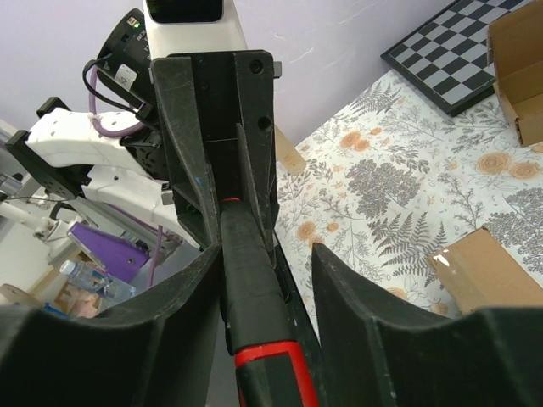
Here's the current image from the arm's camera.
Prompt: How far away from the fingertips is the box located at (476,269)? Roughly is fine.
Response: 0.23 meters

